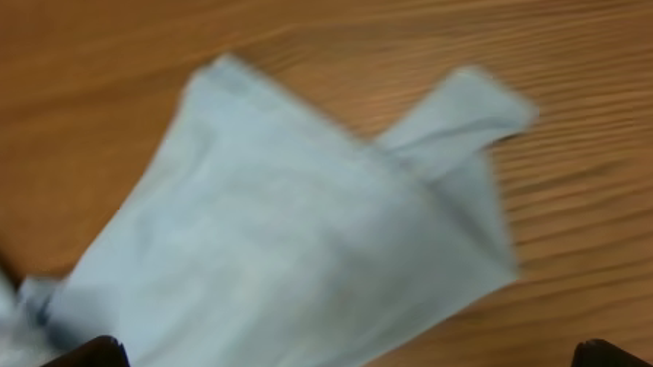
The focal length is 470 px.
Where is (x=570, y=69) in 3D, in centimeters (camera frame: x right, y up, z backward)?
(12.6, 5.9, -23.9)

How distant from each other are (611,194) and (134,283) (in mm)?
262

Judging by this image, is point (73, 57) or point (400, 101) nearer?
point (400, 101)

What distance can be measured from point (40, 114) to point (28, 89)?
0.060 ft

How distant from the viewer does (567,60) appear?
0.785ft

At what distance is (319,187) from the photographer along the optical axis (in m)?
0.258

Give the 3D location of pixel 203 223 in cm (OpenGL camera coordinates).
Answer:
(-6.9, -2.3, -26.9)

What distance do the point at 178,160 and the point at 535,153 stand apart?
0.195 meters

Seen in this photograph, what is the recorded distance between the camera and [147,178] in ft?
0.908

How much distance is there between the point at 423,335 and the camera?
0.242 meters

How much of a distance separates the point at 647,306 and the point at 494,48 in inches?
5.95

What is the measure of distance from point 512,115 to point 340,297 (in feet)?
0.431

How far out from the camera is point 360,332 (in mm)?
248

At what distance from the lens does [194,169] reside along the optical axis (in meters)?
0.272

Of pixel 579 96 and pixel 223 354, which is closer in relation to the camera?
pixel 579 96

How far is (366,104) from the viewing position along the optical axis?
25.8 centimetres

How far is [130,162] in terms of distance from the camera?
0.282 m

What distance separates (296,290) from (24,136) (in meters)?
0.194

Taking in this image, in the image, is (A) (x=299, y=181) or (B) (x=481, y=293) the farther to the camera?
(A) (x=299, y=181)

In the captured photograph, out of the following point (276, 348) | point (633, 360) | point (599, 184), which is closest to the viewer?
point (633, 360)

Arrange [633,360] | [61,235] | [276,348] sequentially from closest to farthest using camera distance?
1. [633,360]
2. [276,348]
3. [61,235]

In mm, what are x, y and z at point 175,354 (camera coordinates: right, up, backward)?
(-84, -96, -268)

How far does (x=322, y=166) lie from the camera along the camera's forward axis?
0.258 metres
